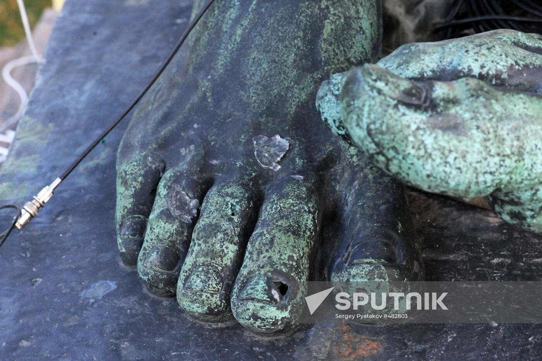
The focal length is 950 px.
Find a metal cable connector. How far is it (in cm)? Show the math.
Location: (36, 203)
Opposite edges: (16, 226), (59, 178)
Size in the image = √((59 - 16)² + (226 - 178)²) = 64 px
Physical size ≈ 5.2 cm
Distance = focal length × physical size / size in the image = 950 × 5.2 / 64 = 77.2 cm
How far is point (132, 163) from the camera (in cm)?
74.0
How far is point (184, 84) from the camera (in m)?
0.793
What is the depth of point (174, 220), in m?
0.695
